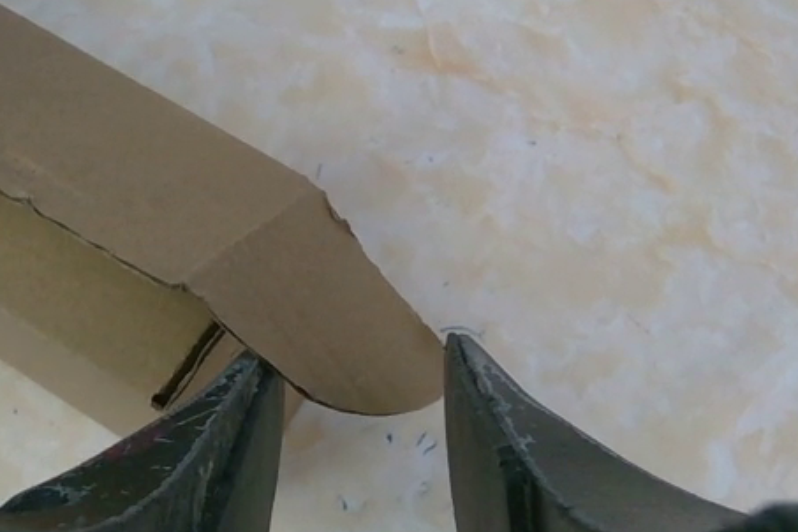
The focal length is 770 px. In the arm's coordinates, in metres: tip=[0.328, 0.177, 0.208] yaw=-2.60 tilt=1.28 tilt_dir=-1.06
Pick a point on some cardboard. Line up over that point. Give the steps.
Cardboard: at (59, 210)
Spot straight below the gripper: (363, 356)
Offset right in the picture ~ -0.055 m
Offset up in the picture ~ 0.018 m
Picture right, in the arm's axes = (cos(yaw), sin(yaw)) = (cos(-2.60), sin(-2.60)) = (-0.857, -0.516)
Picture up, in the arm's axes = (-sin(yaw), cos(yaw)) = (0.516, -0.857)
Move = offset right * picture right + offset up * picture up = -0.055 * (-0.857, -0.516) + 0.018 * (0.516, -0.857) = (0.056, 0.013) m
Target = tip + move = (0.328, 0.177) + (0.056, 0.013) = (0.384, 0.190) m
Length of the move = sqrt(0.056**2 + 0.013**2) = 0.057 m
Lined up before moving (within 0.02 m)? 0.057 >= 0.02, so no
